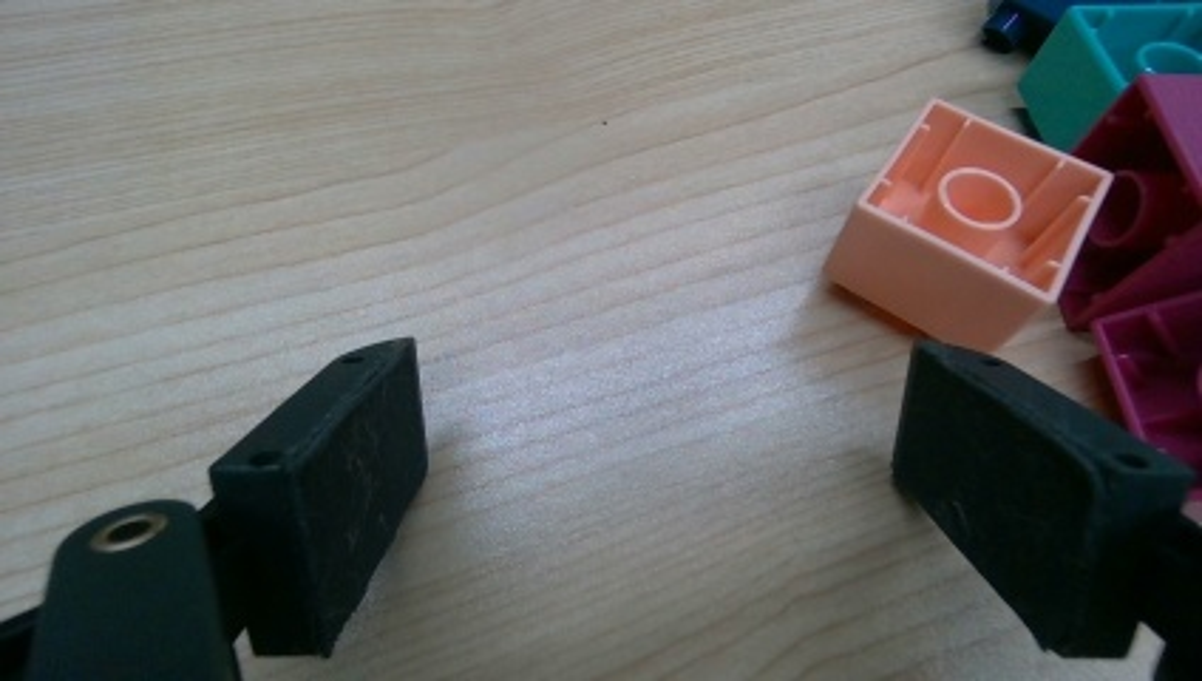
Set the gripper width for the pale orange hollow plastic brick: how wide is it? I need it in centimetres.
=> That'd be about 3.1 cm.
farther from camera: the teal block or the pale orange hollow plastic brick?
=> The teal block is further away.
